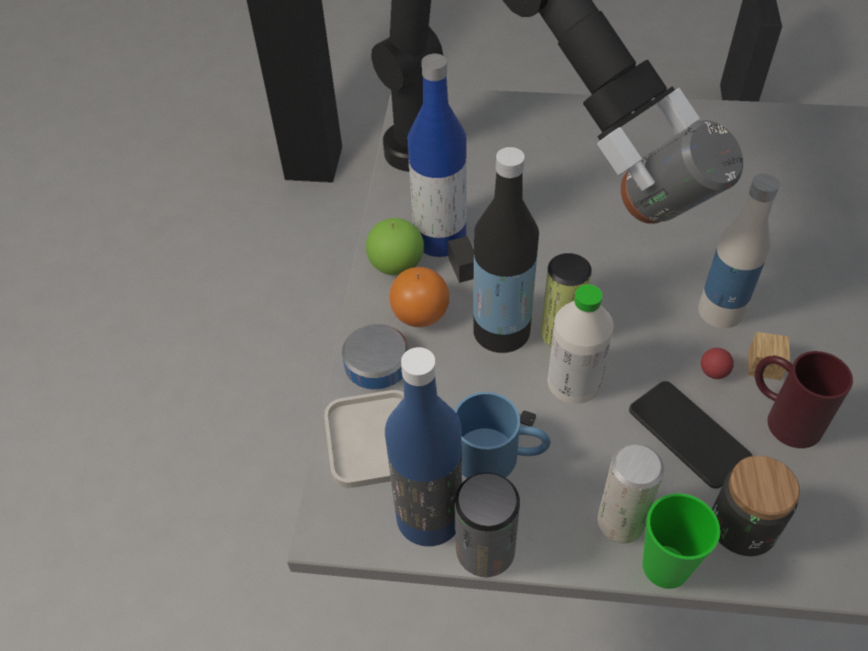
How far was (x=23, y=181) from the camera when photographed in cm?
257.1

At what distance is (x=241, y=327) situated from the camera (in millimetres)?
2213

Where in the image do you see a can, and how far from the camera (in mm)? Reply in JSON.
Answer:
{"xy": [486, 523], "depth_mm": 887}

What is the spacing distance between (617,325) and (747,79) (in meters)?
1.529

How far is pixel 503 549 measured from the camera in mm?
929

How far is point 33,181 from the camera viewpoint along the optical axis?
2569 mm

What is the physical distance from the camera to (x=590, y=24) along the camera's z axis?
0.957 metres

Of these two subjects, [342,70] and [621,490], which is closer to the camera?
[621,490]

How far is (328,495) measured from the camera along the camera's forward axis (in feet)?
3.437

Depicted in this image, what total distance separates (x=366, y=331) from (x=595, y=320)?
303 mm

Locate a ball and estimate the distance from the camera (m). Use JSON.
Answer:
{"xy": [717, 363], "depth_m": 1.105}

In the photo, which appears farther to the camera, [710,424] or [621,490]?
[710,424]

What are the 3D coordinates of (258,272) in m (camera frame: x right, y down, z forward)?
(-0.457, -0.137, 2.325)

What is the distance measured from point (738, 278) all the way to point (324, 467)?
55.7 centimetres

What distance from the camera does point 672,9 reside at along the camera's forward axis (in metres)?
3.012

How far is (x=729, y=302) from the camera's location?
1.142 meters

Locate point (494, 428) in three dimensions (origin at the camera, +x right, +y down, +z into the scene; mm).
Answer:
(73, 125, 1088)

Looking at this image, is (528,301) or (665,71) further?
(665,71)

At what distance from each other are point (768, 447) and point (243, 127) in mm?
2029
